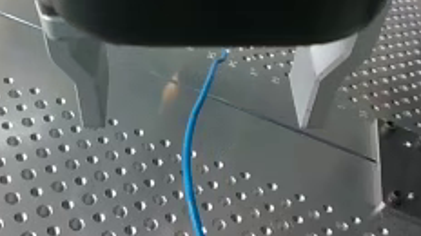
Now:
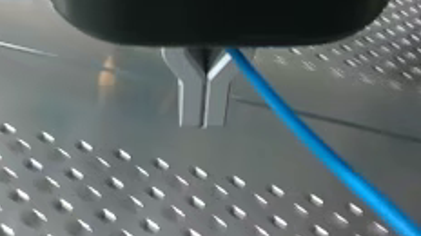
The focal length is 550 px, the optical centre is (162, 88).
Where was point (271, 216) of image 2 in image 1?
[129, 149]
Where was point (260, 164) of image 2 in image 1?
[138, 115]
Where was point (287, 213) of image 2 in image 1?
[143, 149]
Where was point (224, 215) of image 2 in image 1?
[95, 142]
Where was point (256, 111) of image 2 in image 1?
[152, 80]
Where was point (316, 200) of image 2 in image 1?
[170, 146]
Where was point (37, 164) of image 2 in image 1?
out of view
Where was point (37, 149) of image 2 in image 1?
out of view
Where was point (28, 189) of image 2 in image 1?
out of view
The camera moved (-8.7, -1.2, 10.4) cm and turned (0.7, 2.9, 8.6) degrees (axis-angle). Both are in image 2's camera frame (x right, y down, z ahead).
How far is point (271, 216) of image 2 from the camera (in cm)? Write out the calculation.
Match in image 1: (129, 149)
Lens distortion: small
With the camera's turn undone = (129, 149) rotated by (-0.7, -2.9, -8.6) degrees = (111, 162)
Parallax in x = 111 - 271 = -160 px
Pixels from centre = 111 - 162 = -51 px
Depth = (focal length · move right - pixels from centre · move ahead) / parallax = (550 · (-8.7) - (-51) · 10.4) / (-160) = (-4785 - (-530.4)) / (-160) = -4254.6 / (-160) = 26.6 cm
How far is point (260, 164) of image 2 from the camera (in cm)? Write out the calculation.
Match in image 1: (138, 115)
Lens distortion: small
With the camera's turn undone = (138, 115) rotated by (-0.7, -2.9, -8.6) degrees = (115, 127)
Parallax in x = 115 - 260 = -145 px
Pixels from centre = 115 - 162 = -47 px
Depth = (focal length · move right - pixels from centre · move ahead) / parallax = (550 · (-8.7) - (-47) · 10.4) / (-145) = (-4785 - (-488.8)) / (-145) = -4296.2 / (-145) = 29.6 cm
